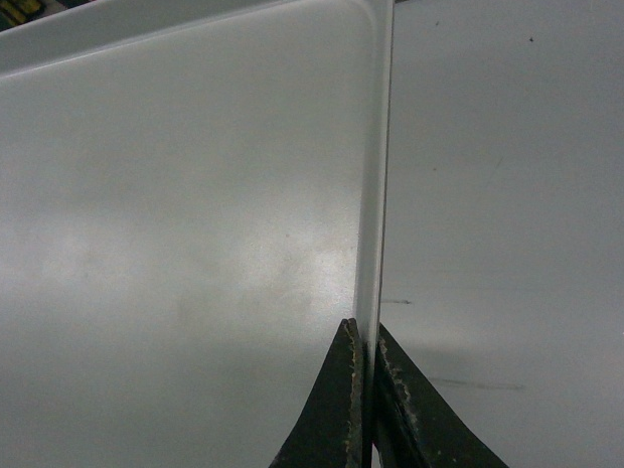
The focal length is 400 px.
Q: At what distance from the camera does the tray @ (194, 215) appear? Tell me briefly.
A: Close to 13.5 centimeters.
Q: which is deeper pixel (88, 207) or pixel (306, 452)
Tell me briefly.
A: Pixel (88, 207), it's more distant.
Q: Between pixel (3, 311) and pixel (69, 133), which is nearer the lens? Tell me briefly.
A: Going with pixel (3, 311).
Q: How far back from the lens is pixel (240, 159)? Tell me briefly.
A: Approximately 13.7 centimeters.
